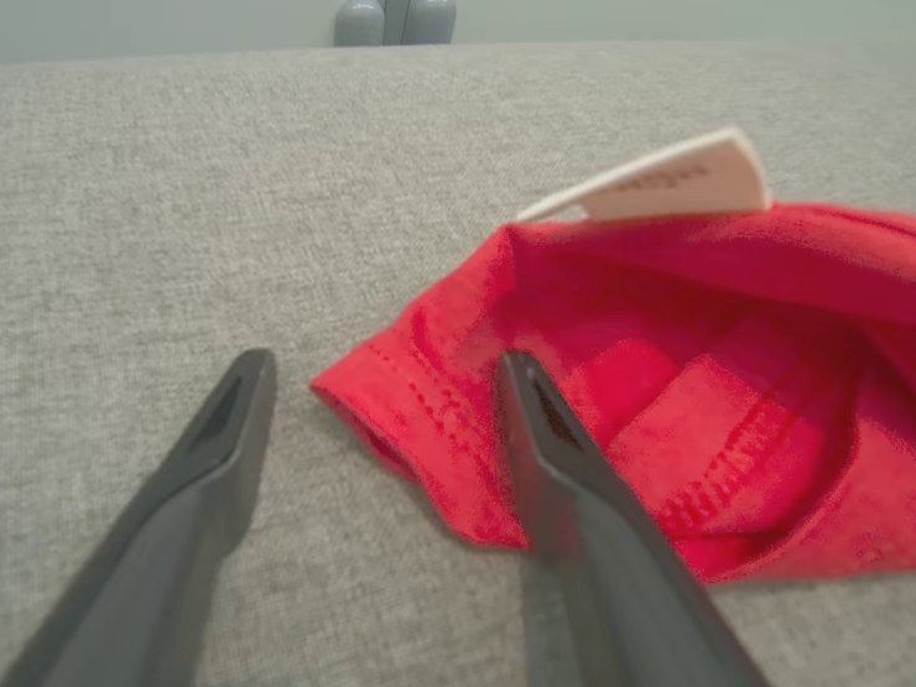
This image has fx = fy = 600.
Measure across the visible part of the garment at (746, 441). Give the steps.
True size ≈ 4.9 cm
Opposite edges: (731, 578), (772, 209)
Size in the image = √((772 - 731)² + (578 - 209)²) = 371 px
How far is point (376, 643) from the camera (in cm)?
7.4
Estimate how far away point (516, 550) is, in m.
0.08
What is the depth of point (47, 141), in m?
0.13
